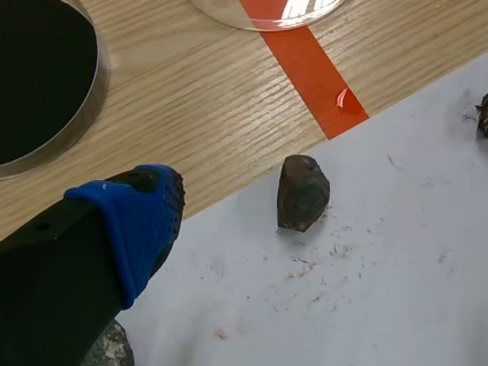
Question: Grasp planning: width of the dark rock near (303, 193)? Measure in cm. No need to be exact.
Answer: Approx. 2 centimetres.

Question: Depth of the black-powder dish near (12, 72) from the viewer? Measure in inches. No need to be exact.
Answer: Approx. 7 inches.

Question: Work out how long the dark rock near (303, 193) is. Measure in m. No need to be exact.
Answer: Approx. 0.03 metres.

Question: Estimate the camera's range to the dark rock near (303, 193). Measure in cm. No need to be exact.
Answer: Approx. 16 centimetres.

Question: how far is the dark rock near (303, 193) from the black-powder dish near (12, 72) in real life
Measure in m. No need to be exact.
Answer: Approx. 0.13 metres.

